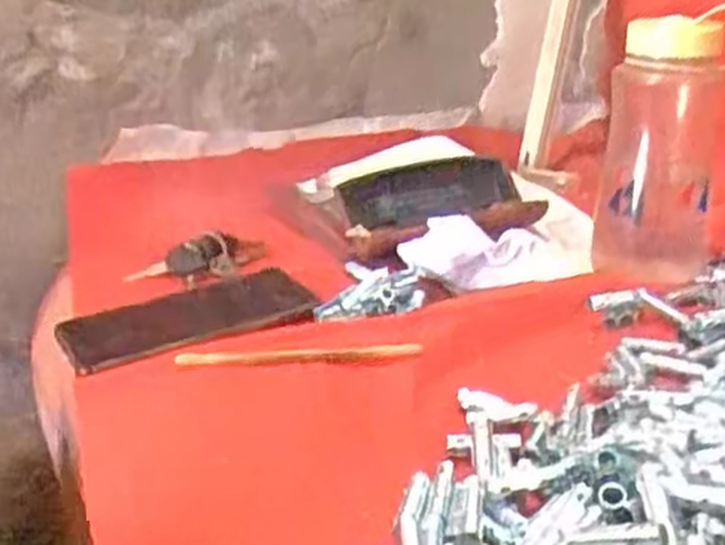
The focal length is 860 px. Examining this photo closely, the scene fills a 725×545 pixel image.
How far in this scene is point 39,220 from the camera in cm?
80.1

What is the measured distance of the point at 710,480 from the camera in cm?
36.1

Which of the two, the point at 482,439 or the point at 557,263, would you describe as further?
the point at 557,263

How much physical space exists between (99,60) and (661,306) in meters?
0.513

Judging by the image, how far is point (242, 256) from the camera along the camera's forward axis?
697 millimetres

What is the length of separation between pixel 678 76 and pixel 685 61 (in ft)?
0.042

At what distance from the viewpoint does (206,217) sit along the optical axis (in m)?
0.820

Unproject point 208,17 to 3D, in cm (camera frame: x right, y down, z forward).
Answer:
(-14.7, -24.3, 82.1)

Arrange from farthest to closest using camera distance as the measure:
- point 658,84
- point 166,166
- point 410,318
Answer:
point 166,166 > point 658,84 > point 410,318

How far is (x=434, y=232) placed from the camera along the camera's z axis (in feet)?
2.092

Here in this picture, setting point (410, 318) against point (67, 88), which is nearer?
point (410, 318)

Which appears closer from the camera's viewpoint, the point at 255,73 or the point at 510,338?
the point at 510,338

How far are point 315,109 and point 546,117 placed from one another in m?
0.246

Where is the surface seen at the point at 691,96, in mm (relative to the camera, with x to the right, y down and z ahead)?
(252, -135, 649)

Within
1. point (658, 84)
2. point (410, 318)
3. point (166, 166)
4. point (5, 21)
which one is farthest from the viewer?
point (166, 166)

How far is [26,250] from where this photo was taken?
800 millimetres

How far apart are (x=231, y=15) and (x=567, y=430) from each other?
529 mm

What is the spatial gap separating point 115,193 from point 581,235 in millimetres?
423

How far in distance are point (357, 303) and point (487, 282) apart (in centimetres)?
10.3

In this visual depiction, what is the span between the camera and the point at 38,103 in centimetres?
75.4

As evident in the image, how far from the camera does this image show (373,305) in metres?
0.583

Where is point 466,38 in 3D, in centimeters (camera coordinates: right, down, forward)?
(12.8, -28.8, 105.2)

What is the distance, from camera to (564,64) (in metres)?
0.916
